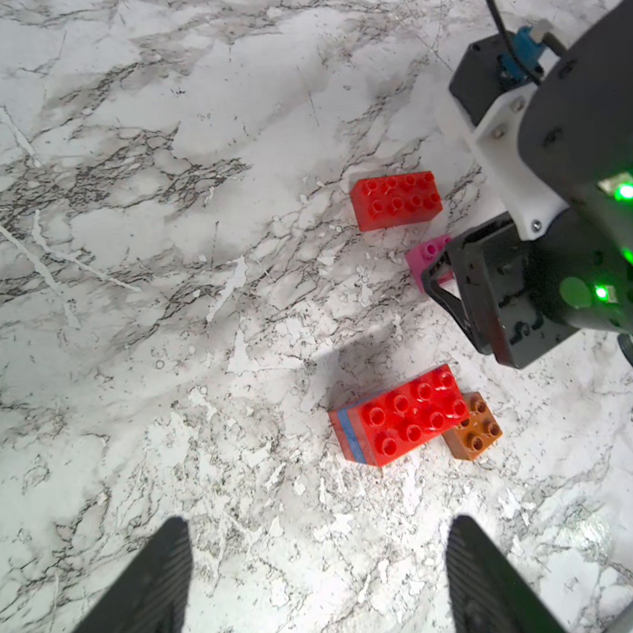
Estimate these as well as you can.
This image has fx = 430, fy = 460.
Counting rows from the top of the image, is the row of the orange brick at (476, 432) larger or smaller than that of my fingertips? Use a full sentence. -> The row number is smaller for the orange brick at (476, 432).
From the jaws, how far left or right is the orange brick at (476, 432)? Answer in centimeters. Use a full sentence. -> The lateral move that lines the hand up with the orange brick at (476, 432) is 10.8 centimeters to the right.
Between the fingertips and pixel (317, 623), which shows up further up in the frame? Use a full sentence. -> The fingertips are further up in the frame.
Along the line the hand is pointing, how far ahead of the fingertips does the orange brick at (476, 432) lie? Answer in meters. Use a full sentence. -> The approach-axis offset between the TCP and the orange brick at (476, 432) is 0.153 meters.
